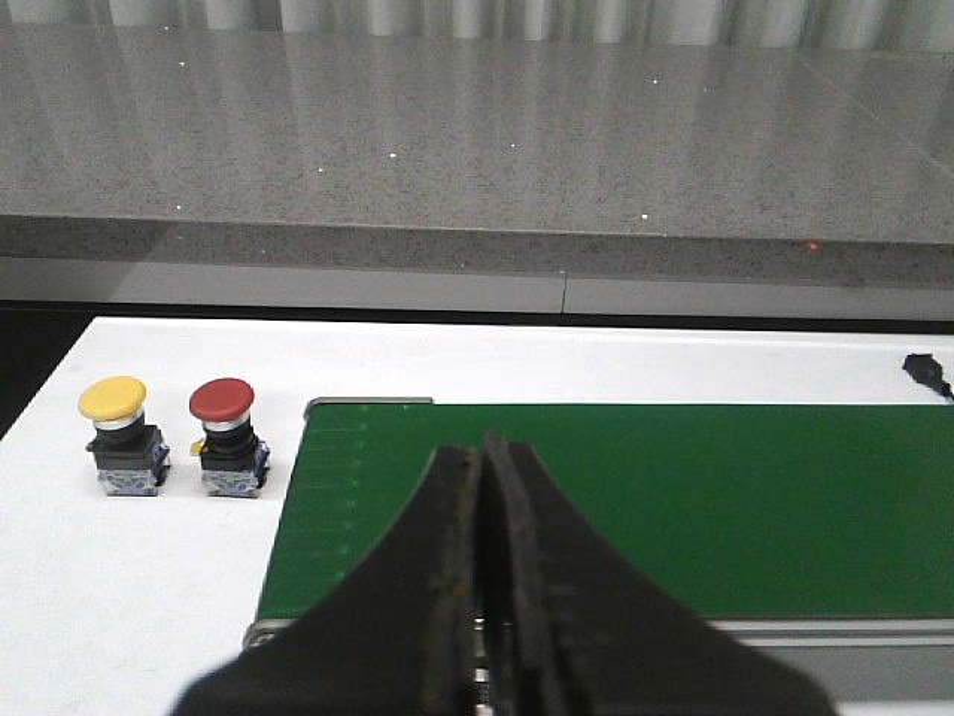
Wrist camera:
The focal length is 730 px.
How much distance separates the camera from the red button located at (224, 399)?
45.3 centimetres
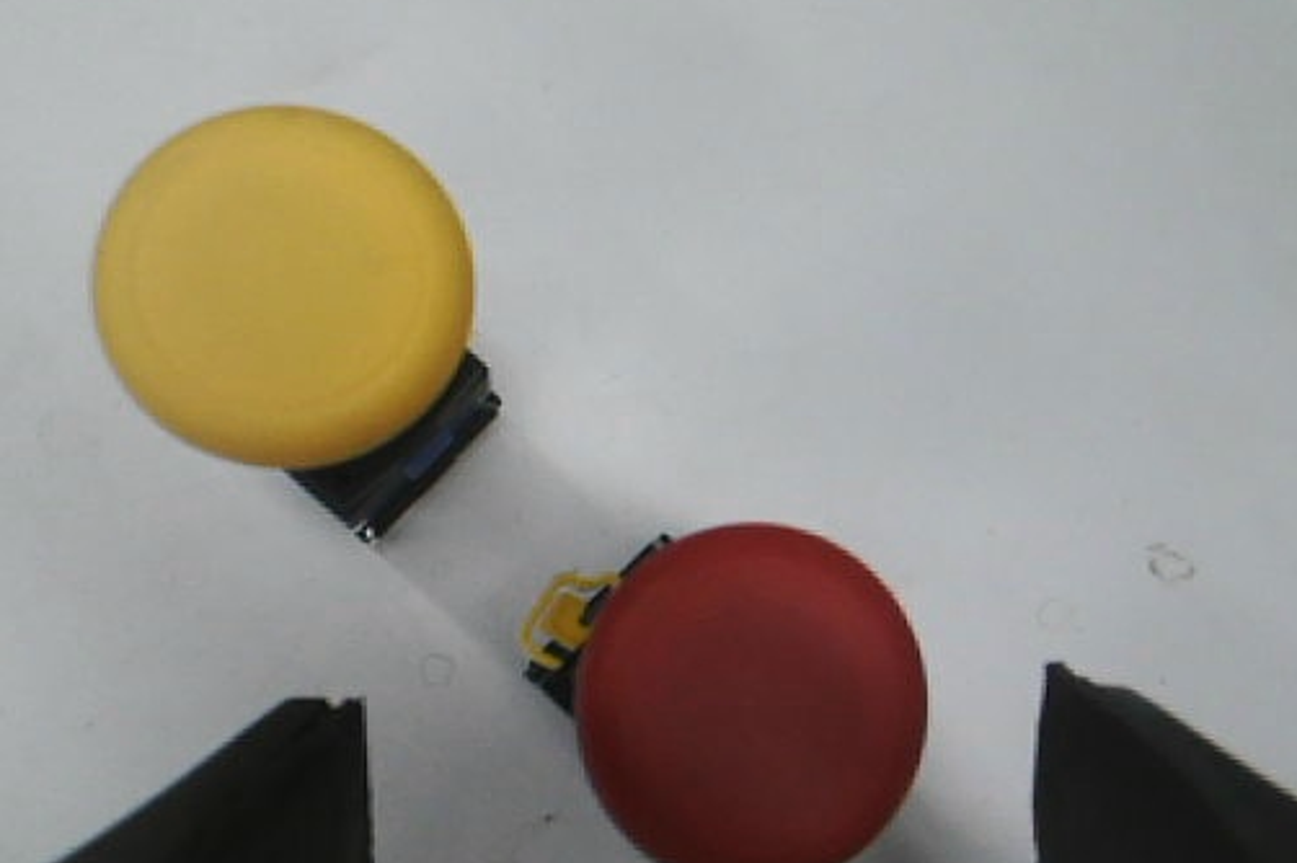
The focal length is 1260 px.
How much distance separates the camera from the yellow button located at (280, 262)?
13.3 centimetres
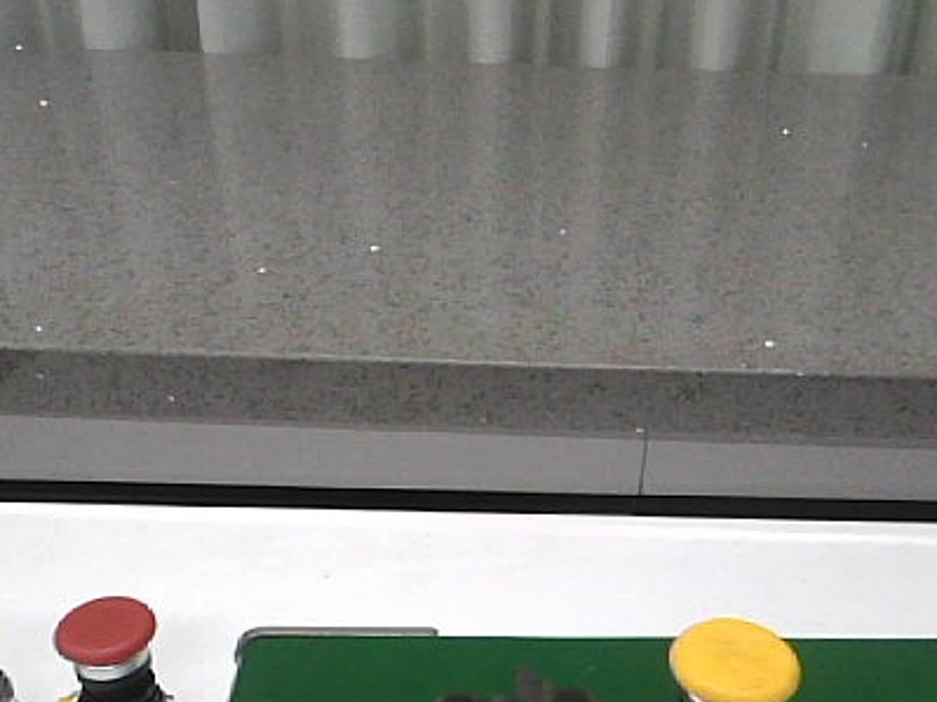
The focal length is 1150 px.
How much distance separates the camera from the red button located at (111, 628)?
45.2 centimetres
